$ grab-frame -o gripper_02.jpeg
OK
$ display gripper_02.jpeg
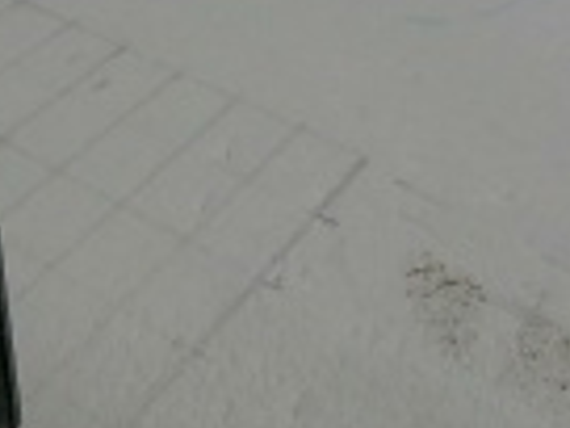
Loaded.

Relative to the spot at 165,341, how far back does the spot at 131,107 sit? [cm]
5.1
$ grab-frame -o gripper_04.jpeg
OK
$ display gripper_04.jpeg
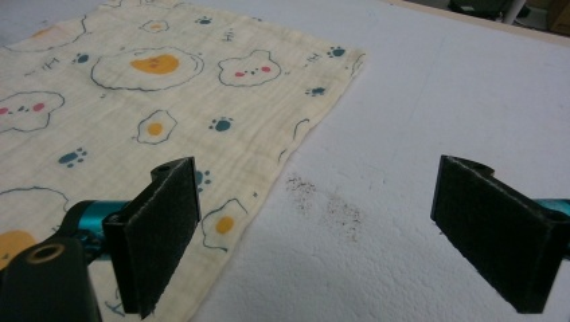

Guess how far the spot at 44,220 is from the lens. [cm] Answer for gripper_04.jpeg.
15.3
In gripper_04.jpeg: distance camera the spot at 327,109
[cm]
21.7
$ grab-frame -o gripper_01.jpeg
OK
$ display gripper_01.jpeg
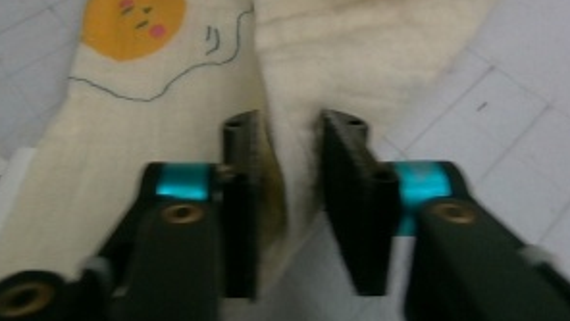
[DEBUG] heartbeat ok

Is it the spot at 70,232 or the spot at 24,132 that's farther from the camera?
spot at 24,132
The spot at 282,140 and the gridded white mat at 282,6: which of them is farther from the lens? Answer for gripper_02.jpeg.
gridded white mat at 282,6
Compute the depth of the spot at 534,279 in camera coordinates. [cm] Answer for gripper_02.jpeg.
20.3
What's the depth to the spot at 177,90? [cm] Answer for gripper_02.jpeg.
24.3
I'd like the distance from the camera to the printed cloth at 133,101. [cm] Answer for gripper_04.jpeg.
21.9
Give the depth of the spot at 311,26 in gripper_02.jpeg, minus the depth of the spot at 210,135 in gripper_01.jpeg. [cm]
16.5
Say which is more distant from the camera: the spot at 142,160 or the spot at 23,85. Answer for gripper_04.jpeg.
spot at 23,85
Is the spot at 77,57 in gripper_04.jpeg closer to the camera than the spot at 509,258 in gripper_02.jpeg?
No.
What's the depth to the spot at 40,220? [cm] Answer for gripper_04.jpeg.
15.3
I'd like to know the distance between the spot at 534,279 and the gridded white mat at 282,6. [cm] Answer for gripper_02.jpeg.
11.8
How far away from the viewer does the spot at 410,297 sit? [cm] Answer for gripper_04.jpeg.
13.2
